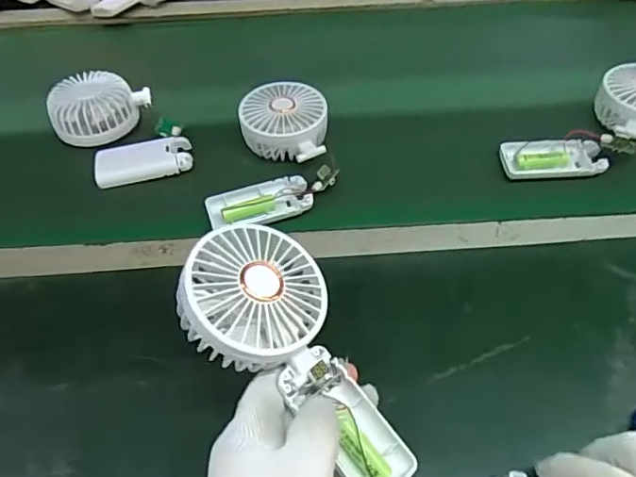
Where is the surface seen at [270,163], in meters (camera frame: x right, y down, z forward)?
(-0.047, -0.074, 0.533)

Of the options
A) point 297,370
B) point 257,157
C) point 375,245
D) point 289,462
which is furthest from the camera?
point 257,157

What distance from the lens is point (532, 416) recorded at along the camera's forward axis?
369 mm

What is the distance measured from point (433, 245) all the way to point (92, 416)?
0.30m

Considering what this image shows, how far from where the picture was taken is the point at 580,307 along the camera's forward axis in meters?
0.42

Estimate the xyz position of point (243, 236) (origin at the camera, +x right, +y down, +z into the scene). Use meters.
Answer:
(-0.046, -0.001, 0.338)

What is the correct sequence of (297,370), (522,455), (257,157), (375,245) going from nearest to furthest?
(297,370)
(522,455)
(375,245)
(257,157)

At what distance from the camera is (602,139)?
51.3 centimetres

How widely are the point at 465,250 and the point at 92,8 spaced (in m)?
0.61

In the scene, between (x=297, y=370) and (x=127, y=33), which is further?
(x=127, y=33)

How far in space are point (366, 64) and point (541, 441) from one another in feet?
1.67

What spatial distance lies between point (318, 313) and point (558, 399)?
0.18 meters

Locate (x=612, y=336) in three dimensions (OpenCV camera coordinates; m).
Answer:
(0.218, 0.072, 0.400)

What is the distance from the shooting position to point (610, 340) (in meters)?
0.40

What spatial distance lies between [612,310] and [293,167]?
0.30 metres

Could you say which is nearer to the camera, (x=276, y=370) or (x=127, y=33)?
(x=276, y=370)

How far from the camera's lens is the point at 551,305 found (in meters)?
0.42

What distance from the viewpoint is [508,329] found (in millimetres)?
411

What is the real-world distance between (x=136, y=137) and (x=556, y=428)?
49.3 cm

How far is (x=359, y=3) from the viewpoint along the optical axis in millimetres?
740

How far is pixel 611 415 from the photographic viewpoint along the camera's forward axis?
0.36 meters

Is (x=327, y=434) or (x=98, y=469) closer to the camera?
(x=327, y=434)

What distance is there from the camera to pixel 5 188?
60.0 centimetres
